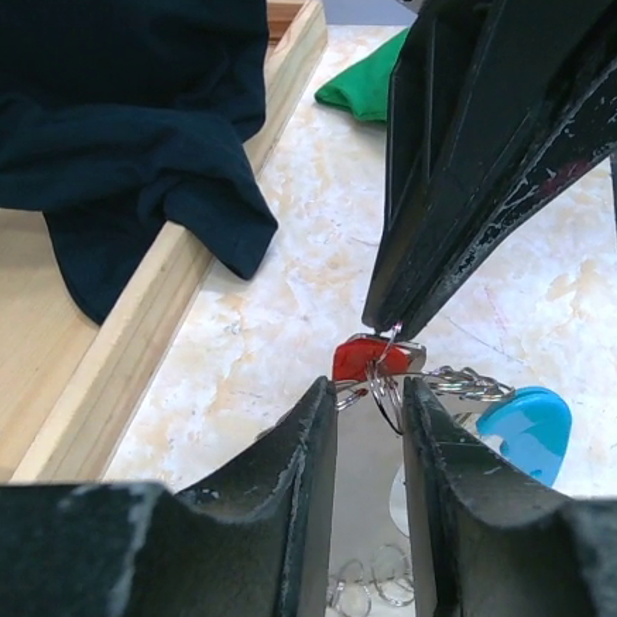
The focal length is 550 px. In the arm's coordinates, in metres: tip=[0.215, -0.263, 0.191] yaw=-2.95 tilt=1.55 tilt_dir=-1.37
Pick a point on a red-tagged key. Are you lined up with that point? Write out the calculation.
Red-tagged key: at (405, 356)
Going straight down, the gripper lands at: (420, 568)
Gap right in the picture ≈ 0.009 m, after correcting for the viewing angle (in raw pixels, the point is left of the landing spot)
Gap up in the picture ≈ 0.011 m
Picture right, in the arm's axes = (cos(yaw), sin(yaw)) = (cos(-2.95), sin(-2.95)) = (-0.982, -0.190)
Picture up, in the arm's axes = (-sin(yaw), cos(yaw)) = (0.190, -0.982)
Move = gap right × picture right + gap up × picture up = 0.009 × (-0.982, -0.190) + 0.011 × (0.190, -0.982) = (-0.007, -0.013) m
Target = tip + move = (0.215, -0.263) + (-0.007, -0.013) = (0.208, -0.276) m
Distance to move = √((-0.007)² + (-0.013)²) = 0.015 m
Lined up (within 0.02 m)? 0.015 < 0.02, so yes
